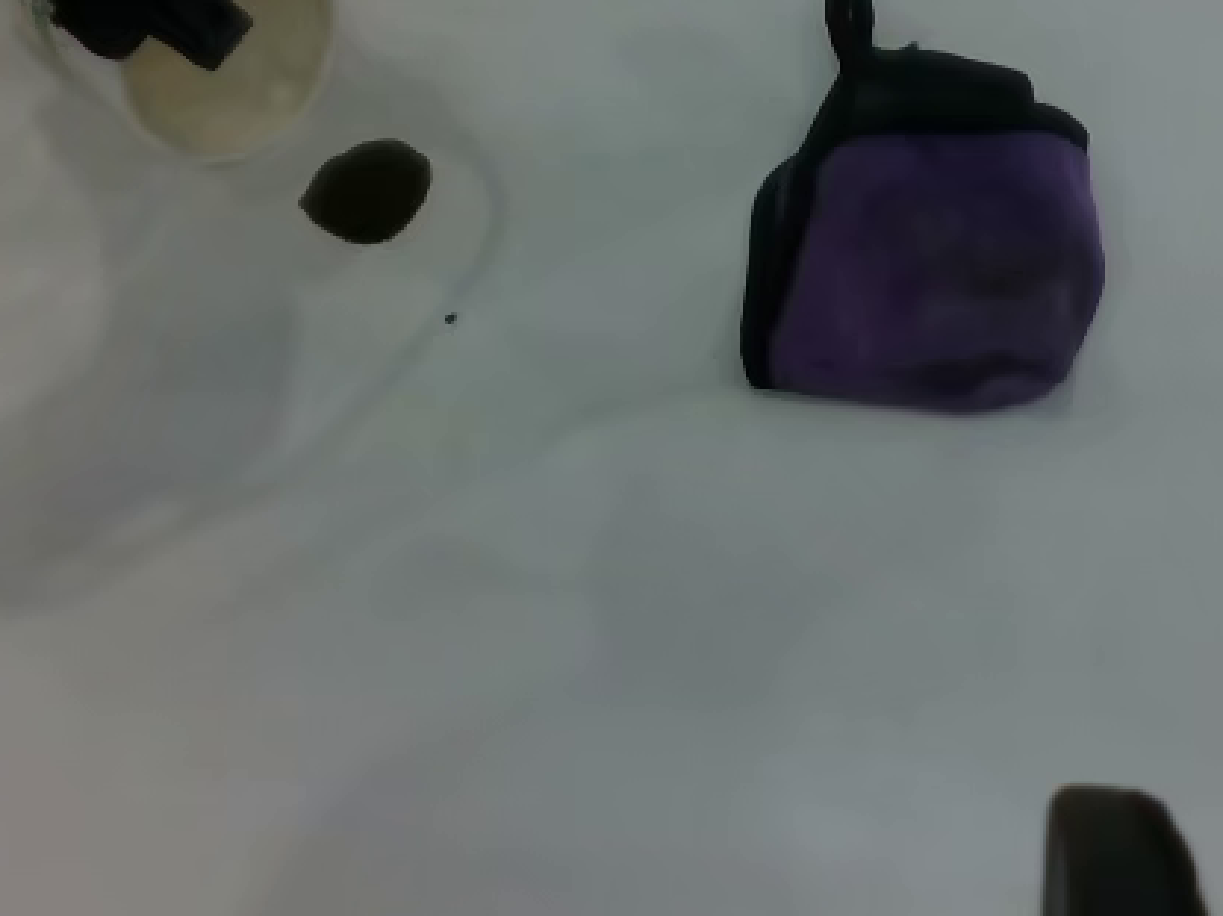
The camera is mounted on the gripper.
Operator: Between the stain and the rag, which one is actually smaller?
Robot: The stain.
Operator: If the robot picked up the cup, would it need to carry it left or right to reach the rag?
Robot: Right.
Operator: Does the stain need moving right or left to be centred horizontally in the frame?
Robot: Right.
